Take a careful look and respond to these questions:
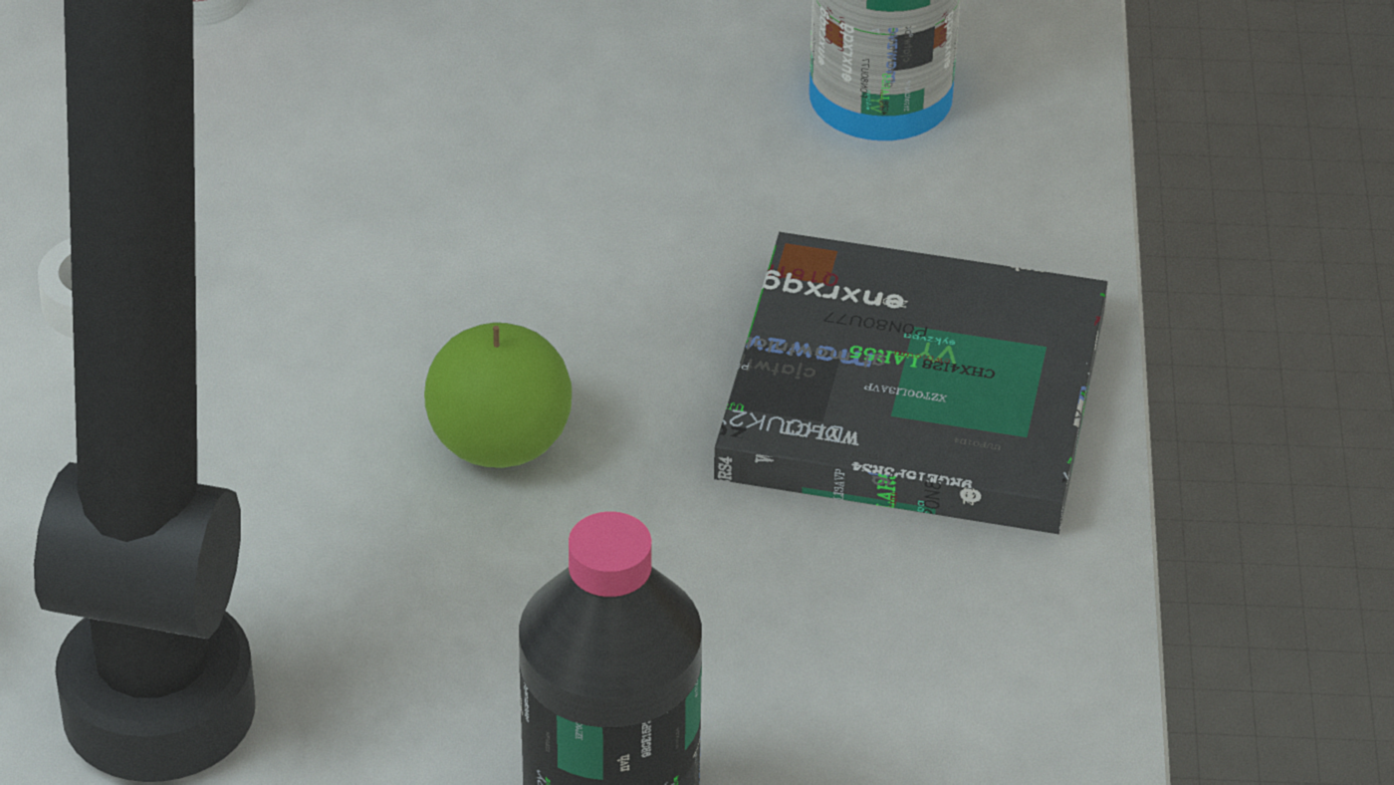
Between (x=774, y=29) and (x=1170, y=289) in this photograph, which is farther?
(x=1170, y=289)

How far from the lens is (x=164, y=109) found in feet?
4.453

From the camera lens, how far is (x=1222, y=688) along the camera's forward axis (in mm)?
2579

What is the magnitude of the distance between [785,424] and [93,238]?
362mm

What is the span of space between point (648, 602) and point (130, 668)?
0.716 ft

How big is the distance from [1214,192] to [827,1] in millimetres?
1228

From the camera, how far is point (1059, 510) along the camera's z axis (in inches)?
63.23

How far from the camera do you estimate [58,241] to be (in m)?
1.741

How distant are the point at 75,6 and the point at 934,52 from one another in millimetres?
540

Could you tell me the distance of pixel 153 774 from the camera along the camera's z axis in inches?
59.31

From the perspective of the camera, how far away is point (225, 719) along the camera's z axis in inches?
59.29

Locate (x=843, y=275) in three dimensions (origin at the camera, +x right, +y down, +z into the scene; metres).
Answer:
(0.064, -0.051, 1.700)

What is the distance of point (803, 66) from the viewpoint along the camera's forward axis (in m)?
1.836

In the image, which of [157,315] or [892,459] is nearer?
[157,315]

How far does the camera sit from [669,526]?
161.8cm

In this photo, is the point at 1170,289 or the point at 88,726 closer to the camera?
the point at 88,726

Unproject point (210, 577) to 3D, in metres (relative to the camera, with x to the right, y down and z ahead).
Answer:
(-0.183, 0.070, 1.462)
